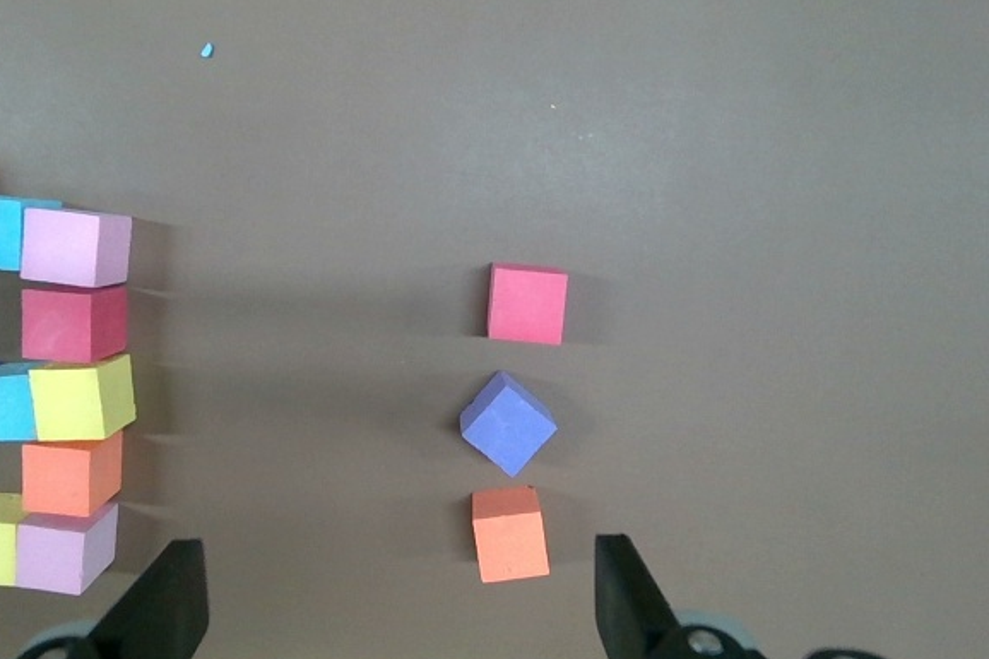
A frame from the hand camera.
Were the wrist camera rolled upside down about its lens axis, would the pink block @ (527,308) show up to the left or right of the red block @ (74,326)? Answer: Left.
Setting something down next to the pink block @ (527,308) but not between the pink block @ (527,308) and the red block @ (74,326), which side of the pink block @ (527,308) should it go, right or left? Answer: Right.
